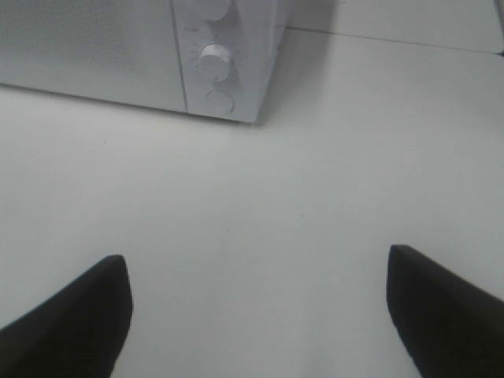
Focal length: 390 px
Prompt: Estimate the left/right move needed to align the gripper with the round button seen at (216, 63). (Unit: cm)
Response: That's 3.3cm to the left.

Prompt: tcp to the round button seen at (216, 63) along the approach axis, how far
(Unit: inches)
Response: Still 13.6in.

